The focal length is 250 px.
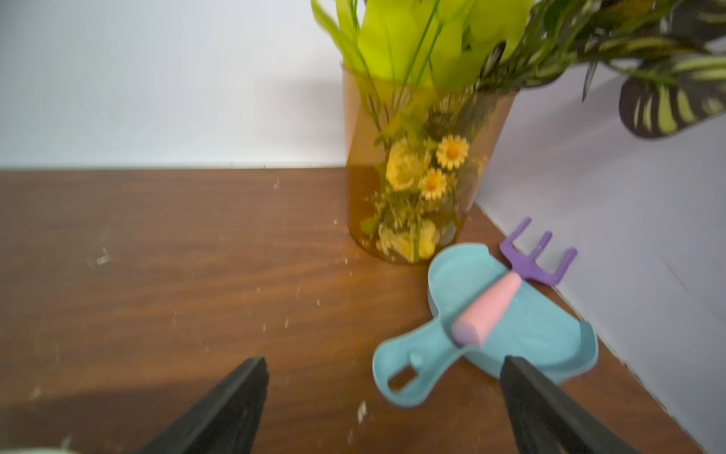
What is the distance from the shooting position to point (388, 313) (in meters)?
0.23

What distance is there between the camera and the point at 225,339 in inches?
7.91

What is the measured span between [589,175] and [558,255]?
0.09 m

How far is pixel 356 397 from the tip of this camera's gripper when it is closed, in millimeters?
102

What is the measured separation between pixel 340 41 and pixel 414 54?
0.199 ft

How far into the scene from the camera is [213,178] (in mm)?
404

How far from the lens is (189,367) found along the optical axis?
0.601 ft

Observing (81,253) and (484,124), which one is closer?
(484,124)

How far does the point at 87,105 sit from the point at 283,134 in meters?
0.26

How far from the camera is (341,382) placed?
184 millimetres

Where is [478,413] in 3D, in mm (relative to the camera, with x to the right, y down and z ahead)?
(71, 119, 176)

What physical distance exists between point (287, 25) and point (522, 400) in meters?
0.43

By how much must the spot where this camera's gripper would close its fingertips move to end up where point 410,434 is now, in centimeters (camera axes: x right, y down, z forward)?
(2.2, 7.2, 6.8)

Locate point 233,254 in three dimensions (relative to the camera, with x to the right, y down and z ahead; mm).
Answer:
(-155, 26, 276)

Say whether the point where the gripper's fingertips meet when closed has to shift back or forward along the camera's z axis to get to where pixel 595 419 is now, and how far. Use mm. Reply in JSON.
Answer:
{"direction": "back", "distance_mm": 35}

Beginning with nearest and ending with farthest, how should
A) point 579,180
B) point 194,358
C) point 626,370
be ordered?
1. point 194,358
2. point 626,370
3. point 579,180

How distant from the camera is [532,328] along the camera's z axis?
0.764 ft

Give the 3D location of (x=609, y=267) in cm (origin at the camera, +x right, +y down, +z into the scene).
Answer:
(24.9, 3.8, 27.1)

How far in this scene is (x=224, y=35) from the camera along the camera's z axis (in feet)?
1.11

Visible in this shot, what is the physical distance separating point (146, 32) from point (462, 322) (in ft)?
1.58

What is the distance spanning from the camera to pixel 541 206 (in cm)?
34.2

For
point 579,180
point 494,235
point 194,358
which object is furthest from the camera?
point 494,235

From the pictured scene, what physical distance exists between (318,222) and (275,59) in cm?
23.1

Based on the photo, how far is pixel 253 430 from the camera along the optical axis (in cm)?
8.4

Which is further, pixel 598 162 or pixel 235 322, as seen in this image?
pixel 598 162

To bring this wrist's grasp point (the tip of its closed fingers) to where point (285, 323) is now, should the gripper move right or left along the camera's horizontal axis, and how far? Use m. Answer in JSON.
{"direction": "left", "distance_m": 0.077}

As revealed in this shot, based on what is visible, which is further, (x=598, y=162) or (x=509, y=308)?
(x=598, y=162)
